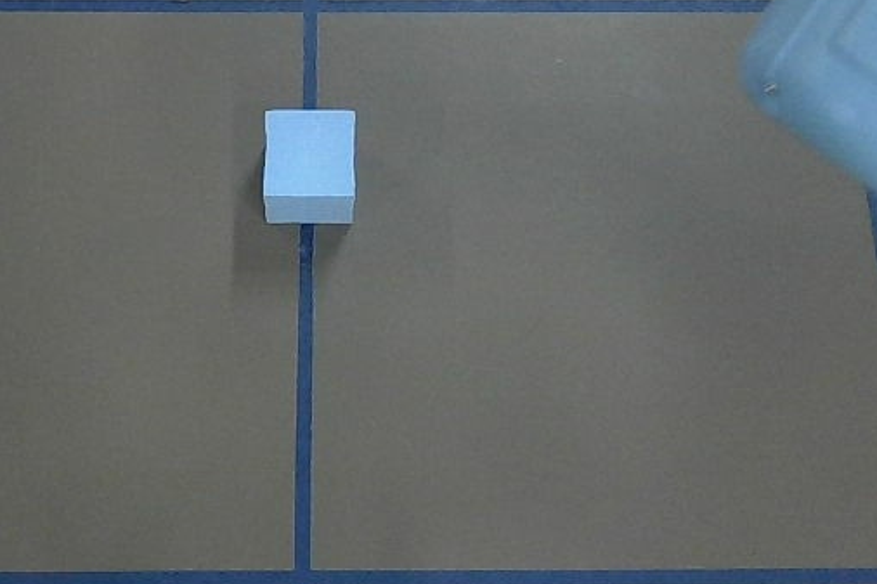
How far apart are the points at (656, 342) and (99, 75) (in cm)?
43.2
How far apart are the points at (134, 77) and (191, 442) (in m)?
0.264
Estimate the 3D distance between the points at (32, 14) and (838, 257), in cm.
59.9
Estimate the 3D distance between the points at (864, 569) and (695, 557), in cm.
10.5
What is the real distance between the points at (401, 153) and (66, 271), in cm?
24.5
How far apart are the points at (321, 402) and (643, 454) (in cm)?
21.2
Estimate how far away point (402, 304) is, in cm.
82.2
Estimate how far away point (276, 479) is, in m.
0.779
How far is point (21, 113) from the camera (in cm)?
86.6
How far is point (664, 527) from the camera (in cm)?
76.9
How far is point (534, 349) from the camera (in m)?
0.813
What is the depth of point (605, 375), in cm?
80.4
